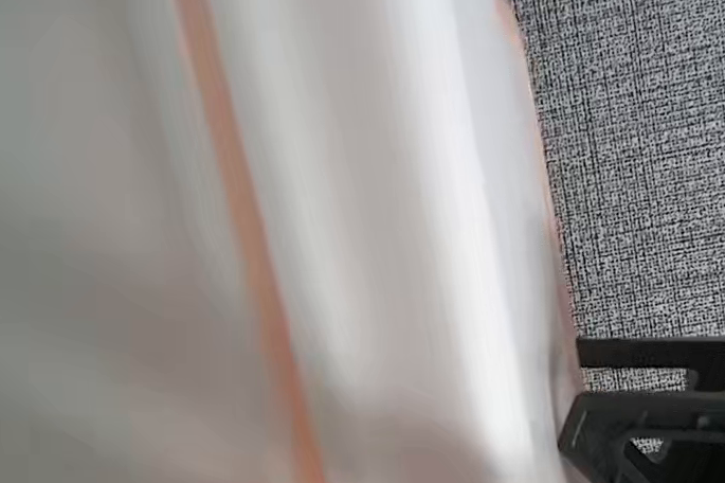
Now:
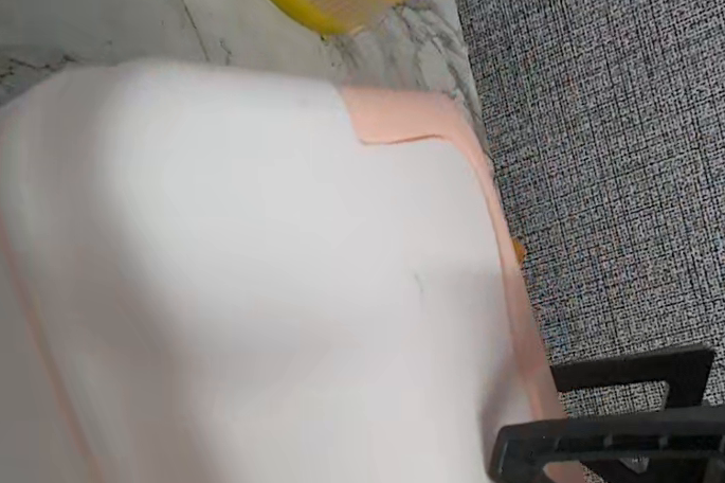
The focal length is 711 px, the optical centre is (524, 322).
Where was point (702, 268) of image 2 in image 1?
[581, 254]
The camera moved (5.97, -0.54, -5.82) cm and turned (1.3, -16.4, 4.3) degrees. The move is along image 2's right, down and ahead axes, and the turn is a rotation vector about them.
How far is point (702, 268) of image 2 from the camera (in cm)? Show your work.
Match in image 1: (581, 254)
Lens distortion: small
Corrected for the turn = (581, 254) rotated by (-1.3, 16.4, -4.3) degrees = (791, 254)
Parallax in x = 791 − 702 = 89 px
Pixels from centre = 791 − 524 = 267 px
Depth = (focal length × move right − pixels from centre × move ahead) / parallax = (711 × 5.97 − 267 × (-5.82)) / 89 = (4244.67 − (-1553.94)) / 89 = 5798.61 / 89 = 65.2 cm
